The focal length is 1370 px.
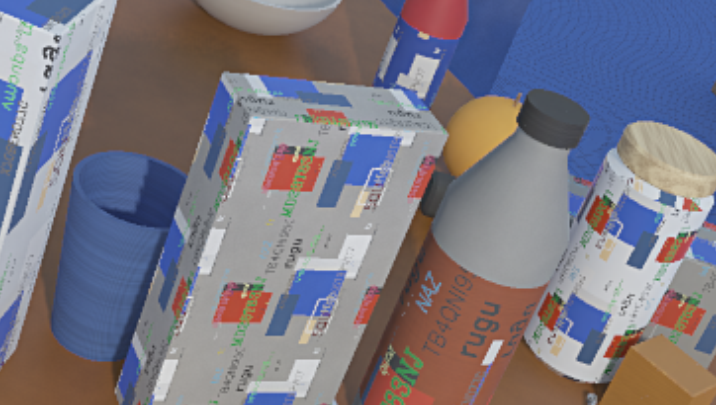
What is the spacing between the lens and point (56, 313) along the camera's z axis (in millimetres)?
667

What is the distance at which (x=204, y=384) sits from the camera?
62.4cm

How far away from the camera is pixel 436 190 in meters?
0.885

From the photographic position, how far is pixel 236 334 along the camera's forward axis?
61.3 cm

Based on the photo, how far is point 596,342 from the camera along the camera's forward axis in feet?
2.558

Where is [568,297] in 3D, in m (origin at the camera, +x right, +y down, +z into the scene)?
(0.117, 0.052, 0.777)

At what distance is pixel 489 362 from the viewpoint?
2.143ft

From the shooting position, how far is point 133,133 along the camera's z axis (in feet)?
2.825

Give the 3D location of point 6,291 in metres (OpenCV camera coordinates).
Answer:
(-0.151, 0.038, 0.586)

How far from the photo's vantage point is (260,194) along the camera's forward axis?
56.9 centimetres
